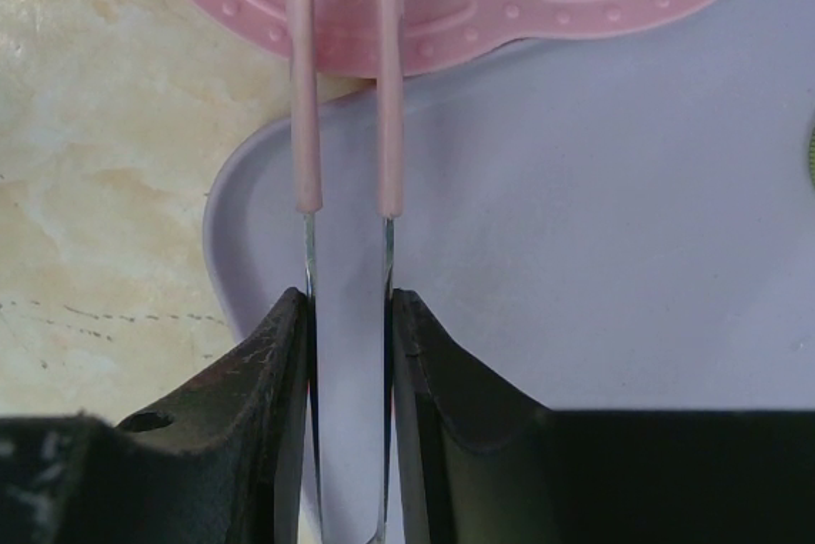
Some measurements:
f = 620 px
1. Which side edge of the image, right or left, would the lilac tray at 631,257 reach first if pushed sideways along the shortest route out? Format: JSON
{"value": "right"}
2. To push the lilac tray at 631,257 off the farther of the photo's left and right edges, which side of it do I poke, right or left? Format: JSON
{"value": "right"}
